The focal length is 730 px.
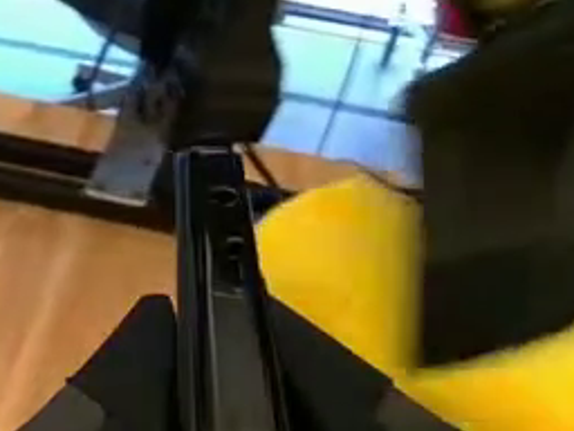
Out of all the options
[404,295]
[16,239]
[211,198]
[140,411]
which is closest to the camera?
[140,411]

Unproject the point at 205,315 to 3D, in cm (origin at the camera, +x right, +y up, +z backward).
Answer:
(-1.0, -1.2, -8.6)

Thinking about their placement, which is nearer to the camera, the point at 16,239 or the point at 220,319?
the point at 220,319

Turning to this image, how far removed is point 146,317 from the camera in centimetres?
9.5

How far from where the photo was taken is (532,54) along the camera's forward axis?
0.147 metres

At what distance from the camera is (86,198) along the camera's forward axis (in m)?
0.619

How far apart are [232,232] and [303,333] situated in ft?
0.057

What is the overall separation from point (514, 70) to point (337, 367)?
3.45 inches

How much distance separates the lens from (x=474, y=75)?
0.492 feet

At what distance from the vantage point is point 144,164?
631 mm

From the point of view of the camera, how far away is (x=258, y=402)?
7.7 centimetres

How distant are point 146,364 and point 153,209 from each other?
558 millimetres

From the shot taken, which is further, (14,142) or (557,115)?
(14,142)

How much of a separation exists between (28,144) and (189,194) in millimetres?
601

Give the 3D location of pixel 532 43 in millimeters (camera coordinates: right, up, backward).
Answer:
(45, 32, -147)

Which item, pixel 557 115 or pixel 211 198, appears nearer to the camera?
pixel 211 198

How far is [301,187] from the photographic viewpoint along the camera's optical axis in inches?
28.85

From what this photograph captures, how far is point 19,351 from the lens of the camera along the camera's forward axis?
473 mm

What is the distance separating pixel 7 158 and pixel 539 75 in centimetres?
58.2

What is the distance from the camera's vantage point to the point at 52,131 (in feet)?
2.317

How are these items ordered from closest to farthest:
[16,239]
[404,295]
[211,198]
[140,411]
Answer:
[140,411] → [211,198] → [404,295] → [16,239]

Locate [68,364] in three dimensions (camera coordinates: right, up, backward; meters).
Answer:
(-0.148, -0.102, -0.475)

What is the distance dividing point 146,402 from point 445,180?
9.1cm
